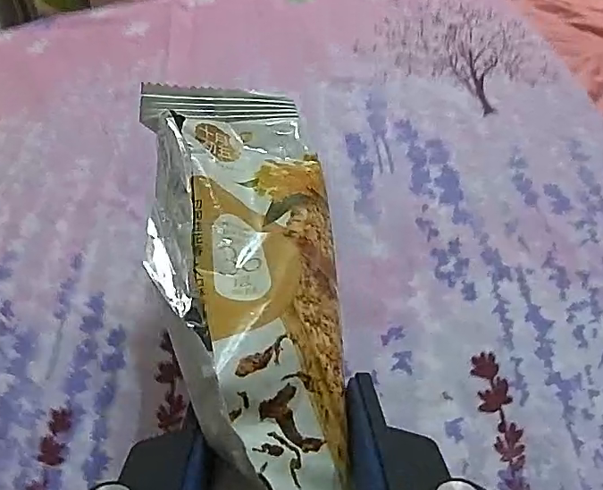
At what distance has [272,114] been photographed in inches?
5.39

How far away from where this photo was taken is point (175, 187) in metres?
0.116

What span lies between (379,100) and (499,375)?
0.145m

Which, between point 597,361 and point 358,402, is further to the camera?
point 597,361

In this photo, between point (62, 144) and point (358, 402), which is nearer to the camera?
point (358, 402)

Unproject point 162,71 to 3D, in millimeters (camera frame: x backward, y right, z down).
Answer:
(-290, -77, -97)

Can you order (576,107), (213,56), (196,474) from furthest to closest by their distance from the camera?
(213,56) → (576,107) → (196,474)

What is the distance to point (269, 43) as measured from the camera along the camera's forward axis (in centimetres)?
30.0

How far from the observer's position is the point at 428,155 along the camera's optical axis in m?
0.218

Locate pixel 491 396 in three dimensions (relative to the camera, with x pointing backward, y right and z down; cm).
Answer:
(-14.4, 5.3, 4.2)

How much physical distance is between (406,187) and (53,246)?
139 mm

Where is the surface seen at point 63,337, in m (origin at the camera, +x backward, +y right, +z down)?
(-0.171, -0.079, 0.031)

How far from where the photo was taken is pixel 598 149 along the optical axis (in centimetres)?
21.4

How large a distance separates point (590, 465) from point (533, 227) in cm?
8.9

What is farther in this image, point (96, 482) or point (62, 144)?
point (62, 144)

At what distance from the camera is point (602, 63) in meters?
0.766

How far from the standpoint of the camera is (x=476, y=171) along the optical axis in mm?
209

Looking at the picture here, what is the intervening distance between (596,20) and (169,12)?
890 mm

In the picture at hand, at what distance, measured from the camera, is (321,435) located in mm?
98

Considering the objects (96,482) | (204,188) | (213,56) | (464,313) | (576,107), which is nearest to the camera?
(204,188)

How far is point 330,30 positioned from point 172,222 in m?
0.230

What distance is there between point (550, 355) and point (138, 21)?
1.083ft

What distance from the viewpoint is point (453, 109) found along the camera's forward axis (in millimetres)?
239
